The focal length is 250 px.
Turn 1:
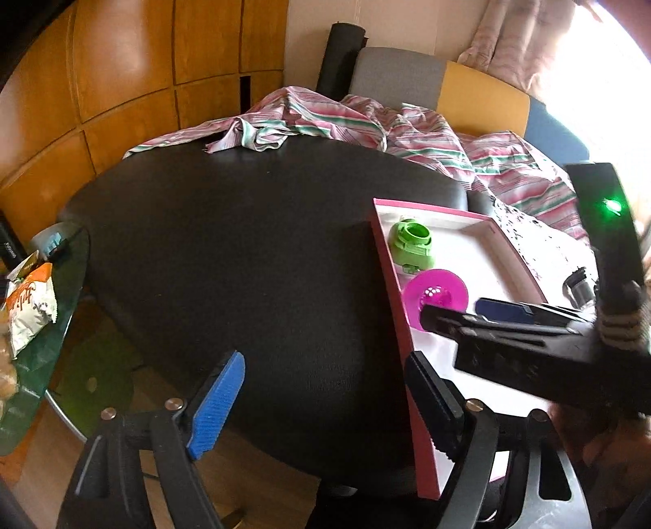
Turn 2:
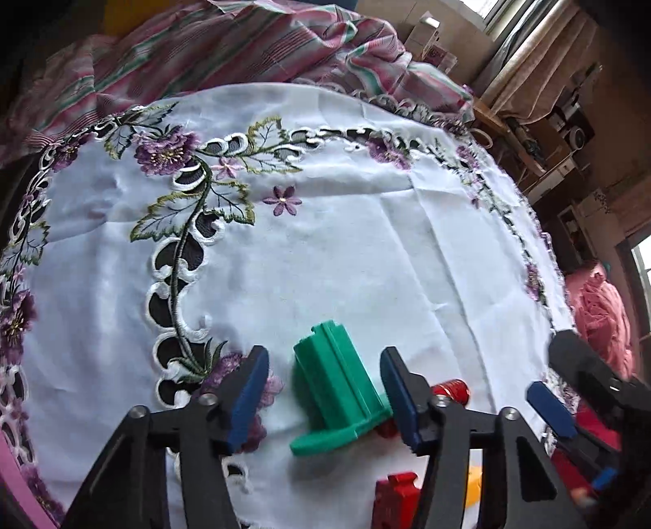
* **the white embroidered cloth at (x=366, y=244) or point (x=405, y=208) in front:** white embroidered cloth at (x=366, y=244)
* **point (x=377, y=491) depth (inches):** 4.8
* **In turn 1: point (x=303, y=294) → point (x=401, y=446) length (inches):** 6.1
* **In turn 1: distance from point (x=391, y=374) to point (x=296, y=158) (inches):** 16.4
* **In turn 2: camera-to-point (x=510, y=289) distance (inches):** 9.7
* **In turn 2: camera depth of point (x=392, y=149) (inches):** 10.4
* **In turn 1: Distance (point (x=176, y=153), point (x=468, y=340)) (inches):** 25.8
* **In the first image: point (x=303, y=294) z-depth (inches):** 9.1
